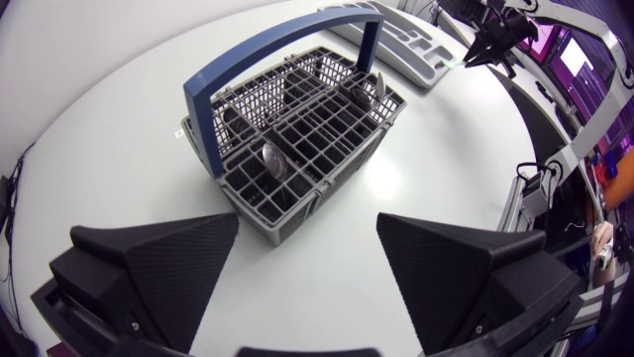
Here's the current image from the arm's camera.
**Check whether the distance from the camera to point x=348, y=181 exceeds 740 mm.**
no

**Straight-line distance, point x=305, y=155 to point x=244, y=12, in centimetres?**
about 63.2 cm

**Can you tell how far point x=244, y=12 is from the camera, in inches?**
about 22.9 in

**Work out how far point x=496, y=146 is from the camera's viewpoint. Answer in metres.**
about 0.409 m

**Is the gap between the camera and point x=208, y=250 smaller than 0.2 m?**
yes

